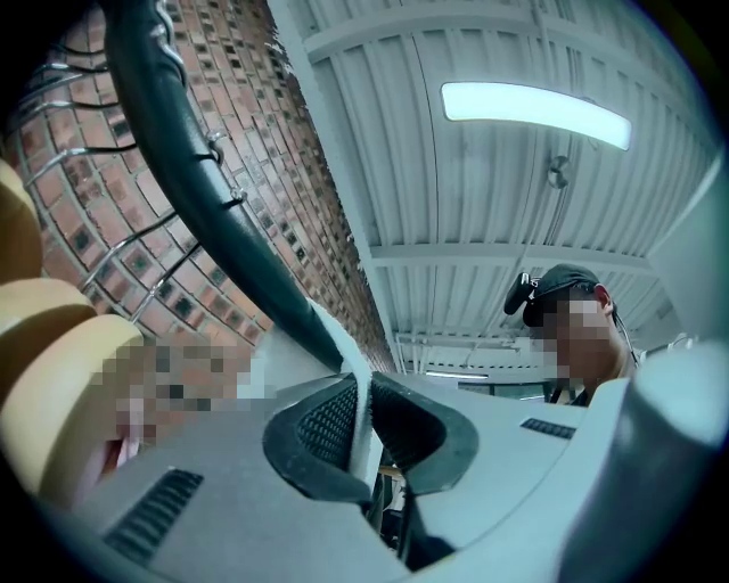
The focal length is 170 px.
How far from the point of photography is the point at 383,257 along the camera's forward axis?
5.251 ft

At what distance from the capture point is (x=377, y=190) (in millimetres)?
1314

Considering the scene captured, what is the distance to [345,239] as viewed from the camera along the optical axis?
1068 mm

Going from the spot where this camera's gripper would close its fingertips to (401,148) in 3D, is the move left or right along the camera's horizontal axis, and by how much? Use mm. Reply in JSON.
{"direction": "right", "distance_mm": 263}

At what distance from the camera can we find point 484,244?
1.367m

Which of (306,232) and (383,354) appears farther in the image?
(383,354)

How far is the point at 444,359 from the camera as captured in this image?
3582mm

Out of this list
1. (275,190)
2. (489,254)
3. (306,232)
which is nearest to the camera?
(275,190)

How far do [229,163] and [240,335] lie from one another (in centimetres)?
50.1

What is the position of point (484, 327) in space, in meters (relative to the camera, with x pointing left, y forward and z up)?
(-1.886, 2.339, -0.596)

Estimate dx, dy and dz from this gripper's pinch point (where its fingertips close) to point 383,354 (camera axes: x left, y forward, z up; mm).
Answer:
(-242, 1987, -777)

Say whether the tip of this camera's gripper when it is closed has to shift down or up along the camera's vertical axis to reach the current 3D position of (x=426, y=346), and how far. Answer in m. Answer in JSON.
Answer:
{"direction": "down", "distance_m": 0.851}

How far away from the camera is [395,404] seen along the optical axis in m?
0.079

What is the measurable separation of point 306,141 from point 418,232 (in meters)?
1.187

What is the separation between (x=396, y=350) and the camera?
279.9cm

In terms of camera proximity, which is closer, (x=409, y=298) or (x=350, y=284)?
(x=350, y=284)

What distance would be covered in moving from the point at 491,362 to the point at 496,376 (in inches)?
23.47

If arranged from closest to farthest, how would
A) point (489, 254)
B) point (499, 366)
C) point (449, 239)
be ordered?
point (489, 254) → point (449, 239) → point (499, 366)

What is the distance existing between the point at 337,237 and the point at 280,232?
43.0cm

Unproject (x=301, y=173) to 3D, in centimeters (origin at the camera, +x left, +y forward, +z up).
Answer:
(26.8, 63.9, 49.9)

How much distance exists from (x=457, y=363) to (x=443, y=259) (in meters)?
3.399

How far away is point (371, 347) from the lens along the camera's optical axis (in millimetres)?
1636

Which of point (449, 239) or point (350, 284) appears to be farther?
point (449, 239)

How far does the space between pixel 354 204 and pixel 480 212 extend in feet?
3.374

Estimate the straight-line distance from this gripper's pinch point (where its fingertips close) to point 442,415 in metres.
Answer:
0.058

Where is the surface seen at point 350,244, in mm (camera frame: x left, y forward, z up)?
(89, 1131, 302)

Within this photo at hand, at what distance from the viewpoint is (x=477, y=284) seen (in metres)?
1.784
